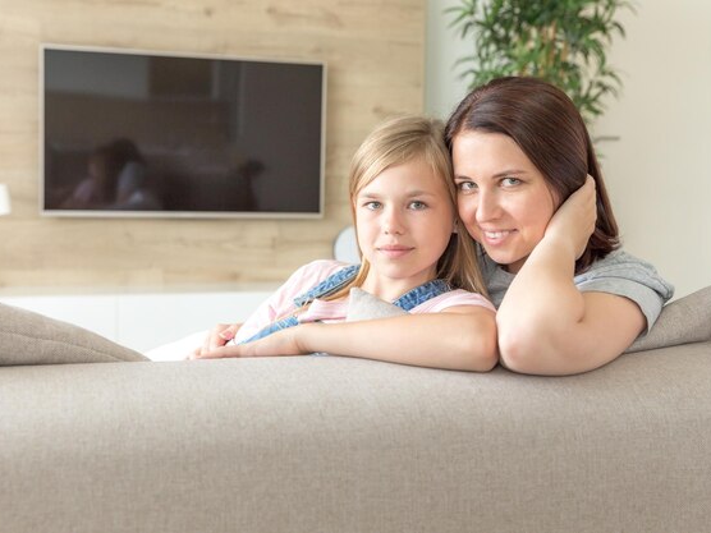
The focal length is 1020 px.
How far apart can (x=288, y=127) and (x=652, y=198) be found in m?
2.11

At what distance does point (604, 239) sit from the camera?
1609 mm

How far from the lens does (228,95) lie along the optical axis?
4681 millimetres

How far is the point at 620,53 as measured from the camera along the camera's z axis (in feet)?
17.9

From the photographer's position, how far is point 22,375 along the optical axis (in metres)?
1.11

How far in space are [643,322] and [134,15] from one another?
3.63 meters

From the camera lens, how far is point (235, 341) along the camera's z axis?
1863 millimetres

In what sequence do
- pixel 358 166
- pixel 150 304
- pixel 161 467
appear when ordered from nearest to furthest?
pixel 161 467 → pixel 358 166 → pixel 150 304

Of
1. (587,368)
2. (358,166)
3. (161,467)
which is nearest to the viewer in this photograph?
(161,467)

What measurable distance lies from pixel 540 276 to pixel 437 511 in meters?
0.36

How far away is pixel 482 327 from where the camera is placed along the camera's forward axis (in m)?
1.24

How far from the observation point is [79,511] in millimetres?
979

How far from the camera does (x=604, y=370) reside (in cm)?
125

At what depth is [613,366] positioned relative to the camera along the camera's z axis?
4.16 feet

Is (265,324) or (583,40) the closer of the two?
(265,324)

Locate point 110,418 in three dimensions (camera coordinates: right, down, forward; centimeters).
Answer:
(-25, 15, 102)

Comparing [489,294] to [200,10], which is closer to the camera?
[489,294]

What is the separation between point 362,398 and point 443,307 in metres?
0.39

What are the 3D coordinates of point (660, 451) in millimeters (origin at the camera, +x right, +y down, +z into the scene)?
(346, 210, 1156)

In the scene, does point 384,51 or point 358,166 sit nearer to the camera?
point 358,166

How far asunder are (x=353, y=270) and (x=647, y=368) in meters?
0.68

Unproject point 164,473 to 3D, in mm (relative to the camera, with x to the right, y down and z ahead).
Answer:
(-189, 205, 1004)

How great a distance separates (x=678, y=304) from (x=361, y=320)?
455 millimetres
